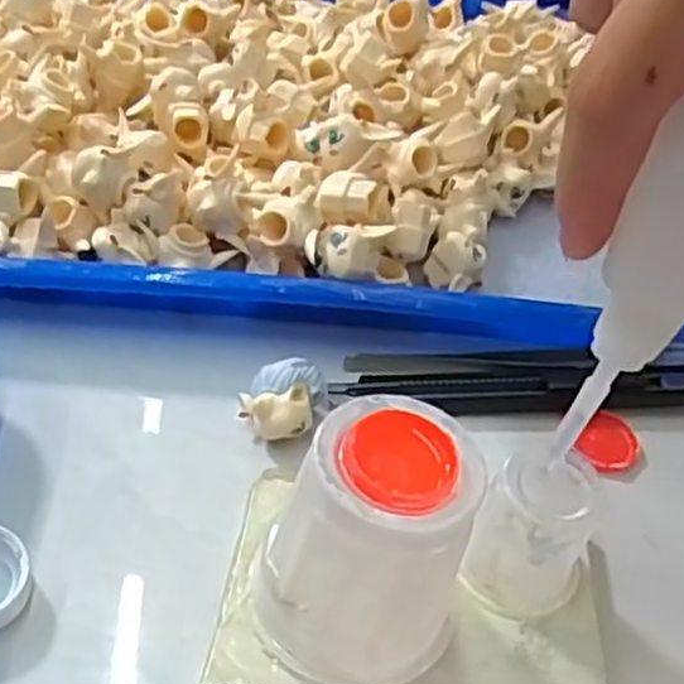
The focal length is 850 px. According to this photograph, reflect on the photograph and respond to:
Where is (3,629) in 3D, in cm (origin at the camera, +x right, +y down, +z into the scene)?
(-9.2, 7.7, 21.3)

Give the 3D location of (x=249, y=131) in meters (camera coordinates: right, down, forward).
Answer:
(-0.036, -0.078, 0.333)

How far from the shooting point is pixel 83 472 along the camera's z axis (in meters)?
0.259

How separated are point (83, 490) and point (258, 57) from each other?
214 mm

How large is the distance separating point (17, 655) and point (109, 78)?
9.19 inches

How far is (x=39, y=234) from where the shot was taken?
0.293 m

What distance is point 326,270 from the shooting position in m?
0.303

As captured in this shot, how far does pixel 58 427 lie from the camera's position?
0.270 meters

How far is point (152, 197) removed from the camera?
0.304 meters

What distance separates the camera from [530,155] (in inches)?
14.95

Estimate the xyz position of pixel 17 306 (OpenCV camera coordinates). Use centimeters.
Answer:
(-11.9, -1.3, 30.3)

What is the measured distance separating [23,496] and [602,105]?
0.185m

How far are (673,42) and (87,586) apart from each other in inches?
7.37

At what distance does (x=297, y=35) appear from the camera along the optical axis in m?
0.396

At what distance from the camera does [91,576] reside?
232 millimetres

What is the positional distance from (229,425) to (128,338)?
54 millimetres

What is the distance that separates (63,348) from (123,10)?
0.667ft

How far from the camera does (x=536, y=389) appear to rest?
309 millimetres
